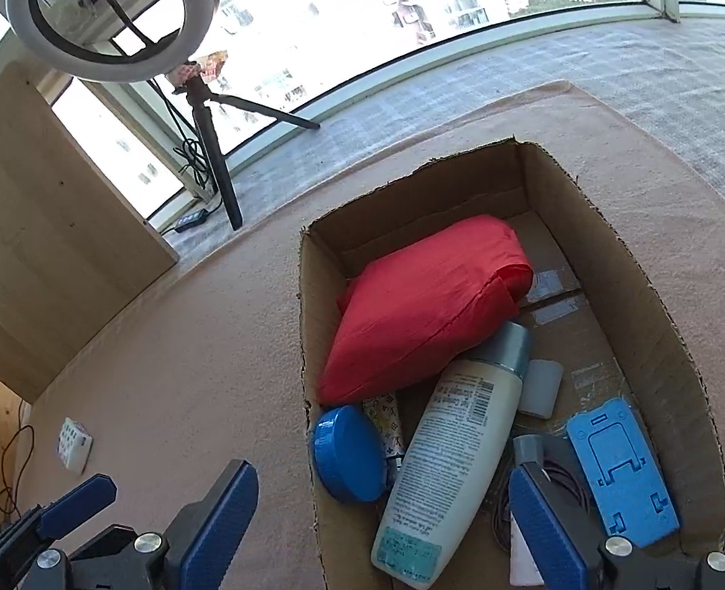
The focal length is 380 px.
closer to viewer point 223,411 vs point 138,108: Point 223,411.
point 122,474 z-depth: 310 mm.
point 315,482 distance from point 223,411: 164 mm.
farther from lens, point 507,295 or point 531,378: Point 531,378.
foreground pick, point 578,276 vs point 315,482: Point 315,482.
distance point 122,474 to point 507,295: 393 mm.
